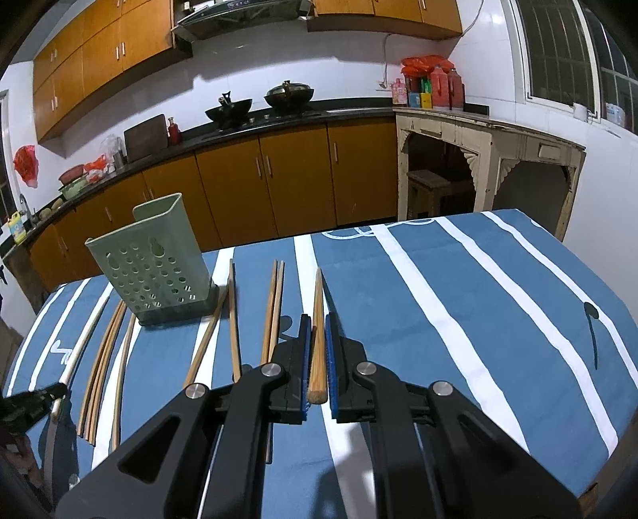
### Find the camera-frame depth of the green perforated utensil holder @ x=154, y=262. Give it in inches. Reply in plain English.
It's about 8.8 inches away.

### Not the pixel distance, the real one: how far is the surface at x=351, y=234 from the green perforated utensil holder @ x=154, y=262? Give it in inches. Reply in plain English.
Best guess: 11.5 inches.

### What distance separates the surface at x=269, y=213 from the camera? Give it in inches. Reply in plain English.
57.1 inches or so.

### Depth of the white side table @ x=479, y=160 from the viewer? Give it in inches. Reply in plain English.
Maybe 24.8 inches.

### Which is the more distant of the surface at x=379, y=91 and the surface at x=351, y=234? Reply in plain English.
The surface at x=379, y=91 is farther.

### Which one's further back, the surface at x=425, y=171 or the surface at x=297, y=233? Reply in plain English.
The surface at x=297, y=233 is farther.

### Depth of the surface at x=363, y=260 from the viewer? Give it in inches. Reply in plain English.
13.5 inches or so.

